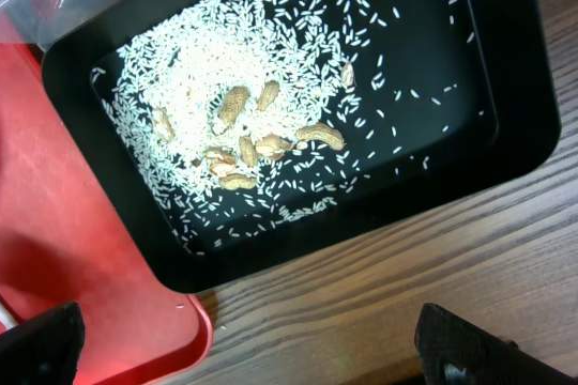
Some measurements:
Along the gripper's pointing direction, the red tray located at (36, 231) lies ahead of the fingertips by 17.6 centimeters.
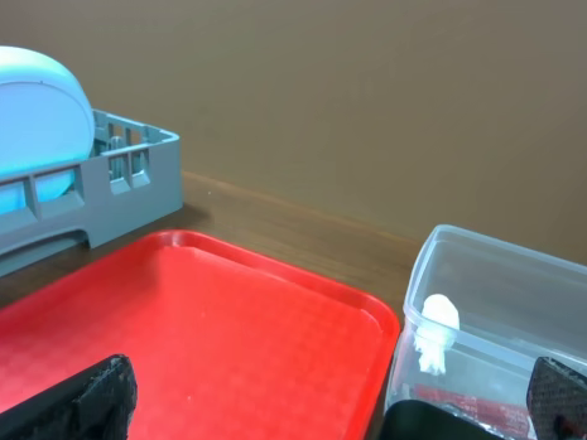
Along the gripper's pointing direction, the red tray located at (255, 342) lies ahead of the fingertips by 21.5 centimeters.
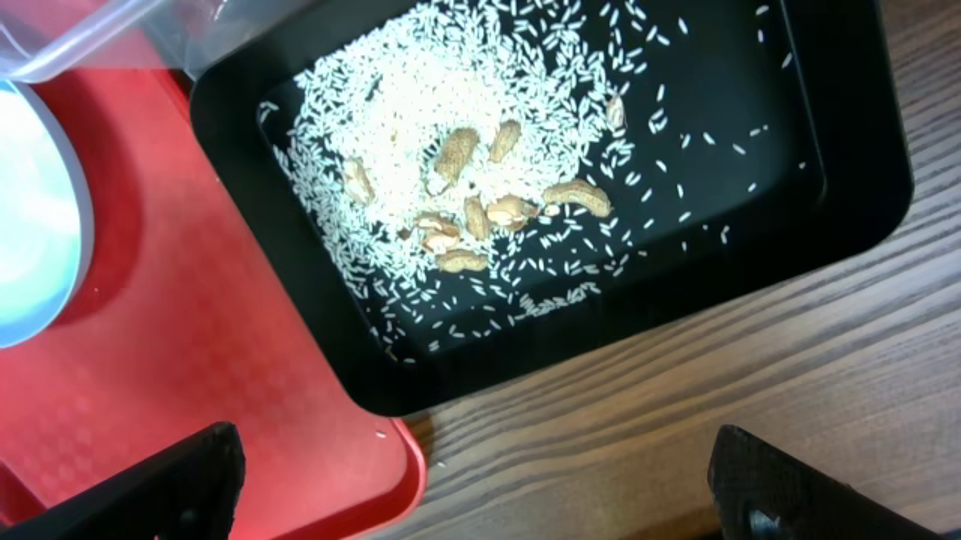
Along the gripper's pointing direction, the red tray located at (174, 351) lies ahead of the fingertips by 17.5 centimeters.
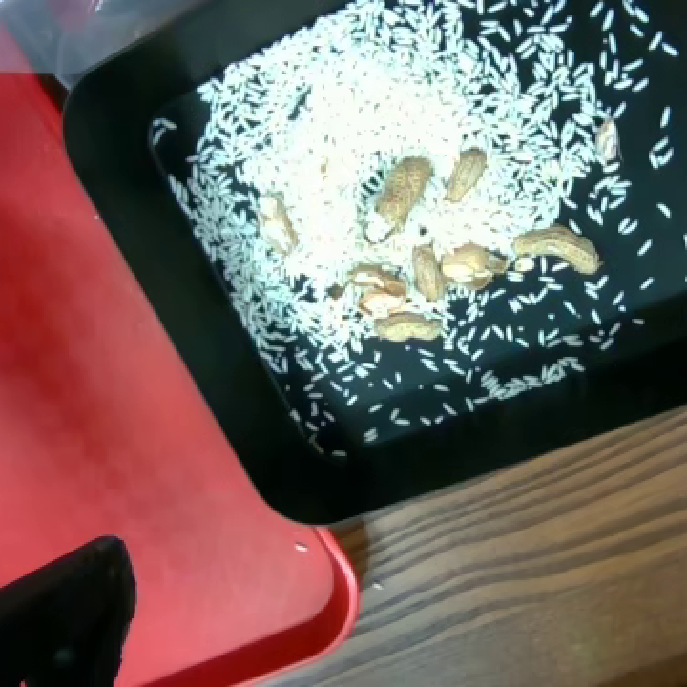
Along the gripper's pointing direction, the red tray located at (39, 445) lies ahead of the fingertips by 17.5 centimeters.
